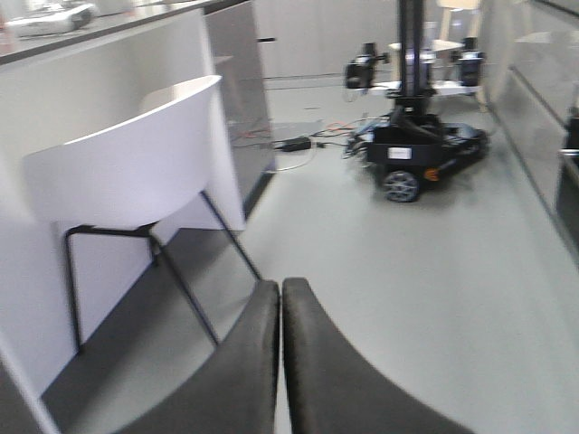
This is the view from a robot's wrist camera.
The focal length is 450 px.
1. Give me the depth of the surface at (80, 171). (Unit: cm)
About 103.1 cm.
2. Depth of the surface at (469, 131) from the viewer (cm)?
Roughly 237.8 cm from the viewpoint.
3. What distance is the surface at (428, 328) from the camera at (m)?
Around 1.355 m.
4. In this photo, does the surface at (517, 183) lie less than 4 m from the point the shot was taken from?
Yes
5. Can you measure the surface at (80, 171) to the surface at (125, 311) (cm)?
About 73.7 cm, straight-line.
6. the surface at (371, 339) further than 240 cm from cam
No
